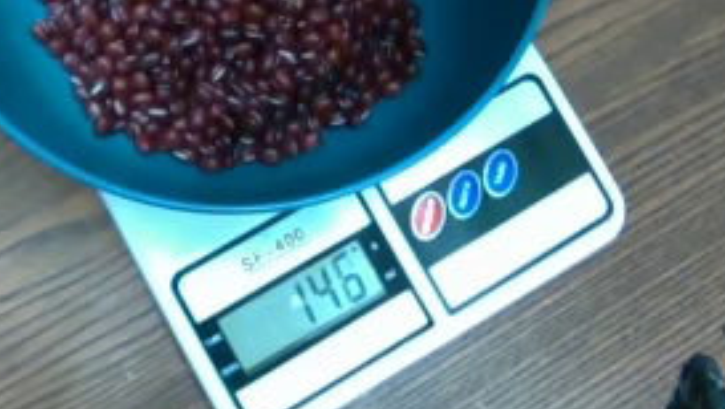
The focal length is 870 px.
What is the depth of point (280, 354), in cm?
27.4
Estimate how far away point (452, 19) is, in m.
0.264
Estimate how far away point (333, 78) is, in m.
0.268
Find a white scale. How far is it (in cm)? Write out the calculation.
Location: (312, 296)
Edge pixels: (173, 328), (576, 118)
Size in pixels = √((576 - 173)² + (328 - 118)²) = 454 px
Actual size ≈ 15.2 cm
Depth = focal length × actual size / size in pixels = 870 × 15.2 / 454 = 29.1 cm
